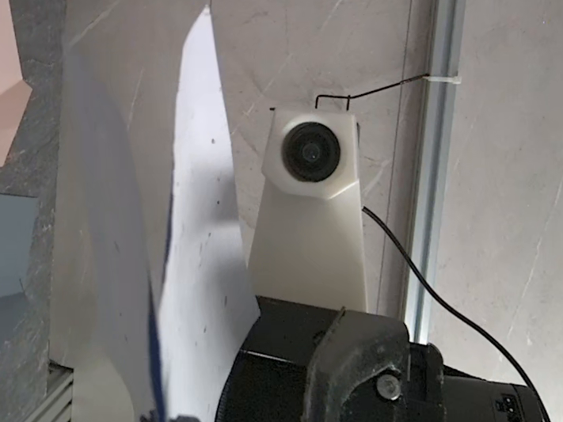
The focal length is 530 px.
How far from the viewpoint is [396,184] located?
72.0 centimetres

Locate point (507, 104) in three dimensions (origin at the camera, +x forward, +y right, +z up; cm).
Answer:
(69.2, 25.8, 12.2)

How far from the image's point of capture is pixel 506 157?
0.702 metres

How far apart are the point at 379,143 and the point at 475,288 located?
0.658 feet

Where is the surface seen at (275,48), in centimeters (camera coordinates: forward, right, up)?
(70.6, -1.1, 20.4)

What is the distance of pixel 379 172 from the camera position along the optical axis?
0.720 m

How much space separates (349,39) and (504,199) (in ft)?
0.848

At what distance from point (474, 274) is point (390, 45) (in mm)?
283

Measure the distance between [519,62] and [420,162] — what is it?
0.154 metres

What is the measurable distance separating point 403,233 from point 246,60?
291 mm

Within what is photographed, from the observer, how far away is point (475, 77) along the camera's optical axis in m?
0.689

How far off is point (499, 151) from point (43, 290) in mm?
597

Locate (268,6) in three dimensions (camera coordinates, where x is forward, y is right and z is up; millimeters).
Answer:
(698, -21, 256)

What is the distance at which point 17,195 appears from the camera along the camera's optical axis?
0.578 meters

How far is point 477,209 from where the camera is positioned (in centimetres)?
71.4

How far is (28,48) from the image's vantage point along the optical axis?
22.05 inches

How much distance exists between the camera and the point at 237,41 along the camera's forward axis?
70.8 cm

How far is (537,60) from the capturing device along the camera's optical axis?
681mm
